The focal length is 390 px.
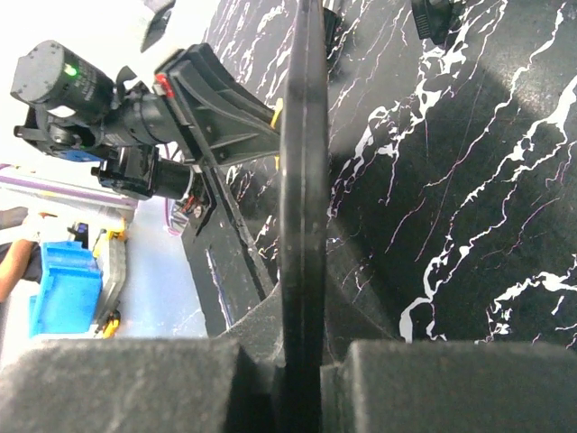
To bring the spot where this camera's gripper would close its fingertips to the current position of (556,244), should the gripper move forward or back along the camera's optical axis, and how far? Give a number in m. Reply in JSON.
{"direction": "forward", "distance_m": 0.056}

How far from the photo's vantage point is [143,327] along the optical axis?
2.450 feet

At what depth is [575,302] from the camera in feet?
0.633

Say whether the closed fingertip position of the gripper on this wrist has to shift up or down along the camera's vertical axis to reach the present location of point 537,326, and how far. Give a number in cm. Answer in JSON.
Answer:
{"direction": "down", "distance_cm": 4.1}

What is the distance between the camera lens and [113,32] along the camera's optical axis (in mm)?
313

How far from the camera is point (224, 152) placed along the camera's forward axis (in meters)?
0.384

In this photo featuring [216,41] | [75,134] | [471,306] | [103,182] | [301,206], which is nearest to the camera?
[301,206]

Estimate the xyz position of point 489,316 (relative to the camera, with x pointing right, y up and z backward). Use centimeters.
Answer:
(12.2, -6.1, -22.9)

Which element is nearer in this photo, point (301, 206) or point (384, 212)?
point (301, 206)

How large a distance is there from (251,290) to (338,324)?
38.3 cm

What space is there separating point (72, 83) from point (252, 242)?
24.3cm

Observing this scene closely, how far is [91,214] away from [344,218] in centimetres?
78.8

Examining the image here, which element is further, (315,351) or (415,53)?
(415,53)

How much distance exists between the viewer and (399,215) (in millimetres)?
299

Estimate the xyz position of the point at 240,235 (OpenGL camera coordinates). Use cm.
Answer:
(-6.1, -2.5, -50.6)

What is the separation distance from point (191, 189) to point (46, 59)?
324 millimetres

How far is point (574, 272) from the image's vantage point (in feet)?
0.643

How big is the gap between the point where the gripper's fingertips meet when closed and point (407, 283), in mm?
161

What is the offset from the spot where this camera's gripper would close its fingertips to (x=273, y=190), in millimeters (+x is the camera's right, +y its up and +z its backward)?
(-18, 49, -311)

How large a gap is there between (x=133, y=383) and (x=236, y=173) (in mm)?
521

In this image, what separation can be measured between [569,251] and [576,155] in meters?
0.053

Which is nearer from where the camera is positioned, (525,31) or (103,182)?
(525,31)

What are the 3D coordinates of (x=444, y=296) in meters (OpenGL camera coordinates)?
(0.105, -0.054, -0.255)

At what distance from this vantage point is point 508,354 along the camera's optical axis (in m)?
0.033

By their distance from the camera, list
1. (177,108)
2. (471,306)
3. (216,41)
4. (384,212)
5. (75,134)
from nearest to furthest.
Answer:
(471,306) → (384,212) → (177,108) → (75,134) → (216,41)

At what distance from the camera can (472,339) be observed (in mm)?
235

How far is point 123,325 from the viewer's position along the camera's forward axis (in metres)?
0.868
